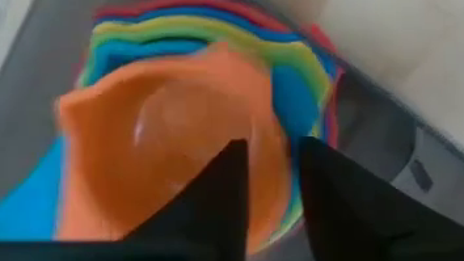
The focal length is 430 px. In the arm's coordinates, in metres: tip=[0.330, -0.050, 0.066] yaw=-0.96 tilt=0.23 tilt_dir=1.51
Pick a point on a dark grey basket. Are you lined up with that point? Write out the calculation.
Dark grey basket: at (71, 13)
Where the gripper would land: (273, 147)
Offset right in the picture ≈ -0.099 m
Offset up in the picture ≈ 0.033 m
Picture right, in the arm's axes = (cos(yaw), sin(yaw)) = (cos(-0.96), sin(-0.96)) = (0.574, -0.819)
Picture up, in the arm's axes = (-sin(yaw), cos(yaw)) = (0.819, 0.574)
Move = offset right · picture right + offset up · picture up = -0.099 · (0.574, -0.819) + 0.033 · (0.819, 0.574) = (-0.030, 0.100) m
Target = tip + move = (0.330, -0.050) + (-0.030, 0.100) = (0.300, 0.050) m
Length of the move = √((-0.030)² + 0.100²) = 0.104 m
Lined up (within 0.02 m)? 0.104 ≥ 0.02, so no
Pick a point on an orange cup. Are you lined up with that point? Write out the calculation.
Orange cup: at (163, 144)
Where the gripper would land: (273, 147)
Offset right in the picture ≈ -0.036 m
Offset up in the picture ≈ -0.006 m
Picture right, in the arm's axes = (cos(yaw), sin(yaw)) = (cos(-0.96), sin(-0.96)) = (0.574, -0.819)
Picture up, in the arm's axes = (-sin(yaw), cos(yaw)) = (0.819, 0.574)
Move = offset right · picture right + offset up · picture up = -0.036 · (0.574, -0.819) + (-0.006) · (0.819, 0.574) = (-0.026, 0.026) m
Target = tip + move = (0.330, -0.050) + (-0.026, 0.026) = (0.304, -0.024) m
Length of the move = √((-0.026)² + 0.026²) = 0.037 m
Lined up (within 0.02 m)? 0.037 ≥ 0.02, so no
